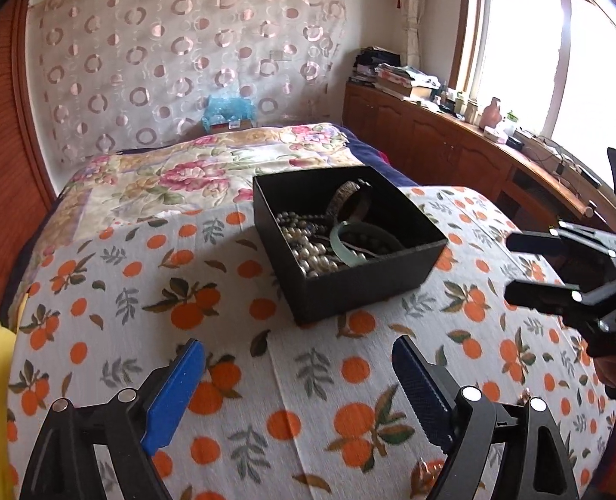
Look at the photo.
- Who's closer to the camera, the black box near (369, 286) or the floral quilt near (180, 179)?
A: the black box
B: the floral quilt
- A
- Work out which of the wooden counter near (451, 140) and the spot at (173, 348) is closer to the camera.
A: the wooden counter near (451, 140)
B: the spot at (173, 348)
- B
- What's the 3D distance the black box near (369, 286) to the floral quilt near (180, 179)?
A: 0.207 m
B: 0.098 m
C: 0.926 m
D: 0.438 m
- C
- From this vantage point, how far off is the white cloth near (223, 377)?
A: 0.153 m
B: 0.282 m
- A
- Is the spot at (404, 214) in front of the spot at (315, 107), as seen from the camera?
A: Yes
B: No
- A
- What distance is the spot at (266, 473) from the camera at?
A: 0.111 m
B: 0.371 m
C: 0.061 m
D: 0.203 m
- A
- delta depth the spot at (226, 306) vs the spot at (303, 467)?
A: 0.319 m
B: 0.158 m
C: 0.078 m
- C
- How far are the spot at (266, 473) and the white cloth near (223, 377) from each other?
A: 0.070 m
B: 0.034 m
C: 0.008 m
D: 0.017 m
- A
